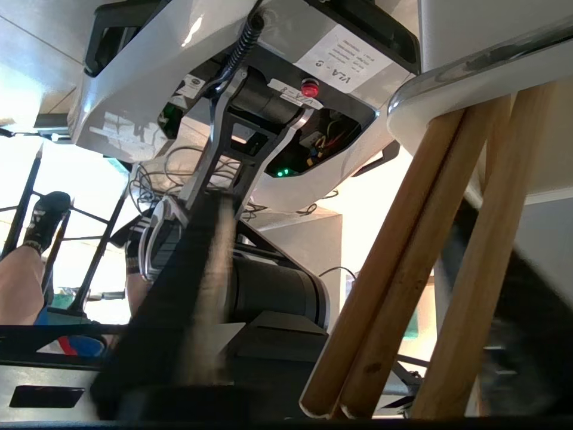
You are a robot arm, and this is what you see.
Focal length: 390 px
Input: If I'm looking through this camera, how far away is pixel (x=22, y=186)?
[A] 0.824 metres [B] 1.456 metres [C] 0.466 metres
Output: [B]
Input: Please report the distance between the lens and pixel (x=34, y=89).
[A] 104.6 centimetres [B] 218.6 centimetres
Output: [A]
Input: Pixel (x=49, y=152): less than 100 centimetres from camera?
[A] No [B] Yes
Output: [A]
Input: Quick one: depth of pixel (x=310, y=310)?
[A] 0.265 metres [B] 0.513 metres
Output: [B]
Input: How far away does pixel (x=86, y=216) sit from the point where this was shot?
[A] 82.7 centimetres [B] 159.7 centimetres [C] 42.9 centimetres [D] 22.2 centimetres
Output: [B]
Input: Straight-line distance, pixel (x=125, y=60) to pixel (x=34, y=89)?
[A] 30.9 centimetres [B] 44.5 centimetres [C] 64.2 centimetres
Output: [C]
